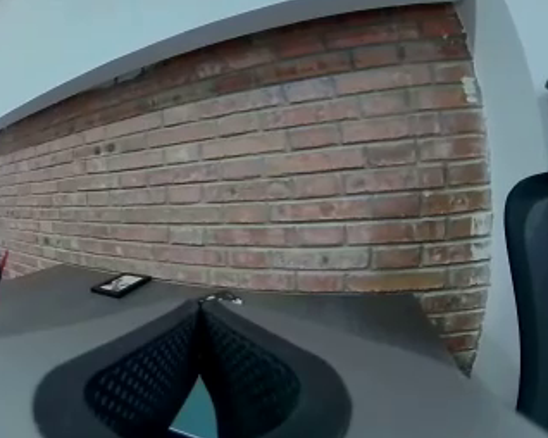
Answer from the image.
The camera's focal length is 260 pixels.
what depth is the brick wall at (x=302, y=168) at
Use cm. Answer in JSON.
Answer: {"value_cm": 62}
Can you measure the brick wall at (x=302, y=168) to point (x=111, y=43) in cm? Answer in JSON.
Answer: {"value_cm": 63}
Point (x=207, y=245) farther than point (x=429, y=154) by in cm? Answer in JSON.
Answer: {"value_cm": 13}
